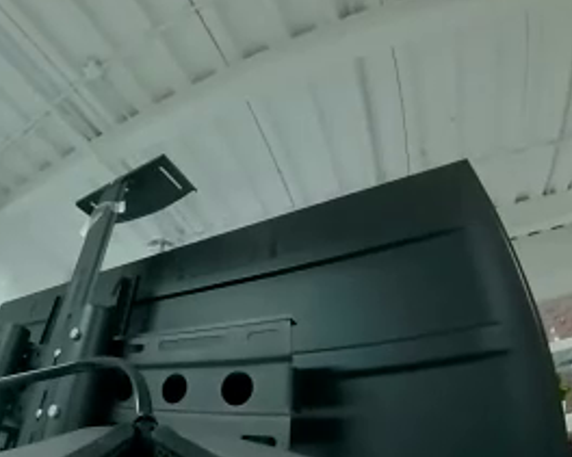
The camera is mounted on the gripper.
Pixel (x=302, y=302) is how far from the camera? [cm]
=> around 39.1 cm
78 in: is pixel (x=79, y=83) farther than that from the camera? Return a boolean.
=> false
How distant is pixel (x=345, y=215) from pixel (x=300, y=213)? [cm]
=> around 7.4 cm
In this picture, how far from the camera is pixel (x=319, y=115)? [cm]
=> around 181.8 cm
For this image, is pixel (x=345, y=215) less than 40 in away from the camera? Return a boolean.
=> true
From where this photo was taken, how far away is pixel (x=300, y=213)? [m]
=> around 0.518 m
